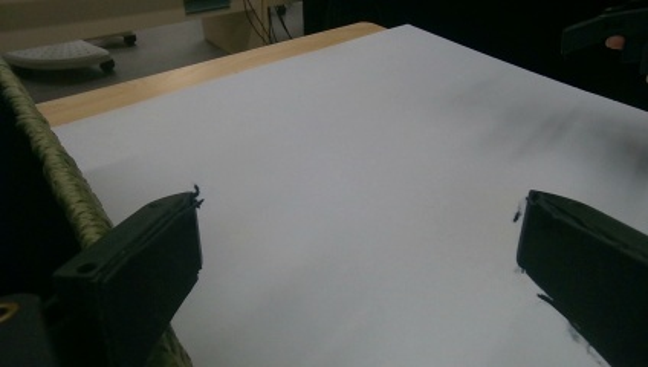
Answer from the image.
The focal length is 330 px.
Which is nearer to the camera, would you say: the surface at (294, 31) or the surface at (370, 245)? Answer: the surface at (370, 245)
Which is nearer to the camera, would you say: the surface at (266, 121) or the surface at (482, 237)? Answer: the surface at (482, 237)
Which is nearer to the camera, would you say: the surface at (80, 139) or the surface at (578, 350)? Answer: the surface at (578, 350)
If I'm looking through this camera, how far away is the surface at (581, 236)? Answer: about 6.7 cm
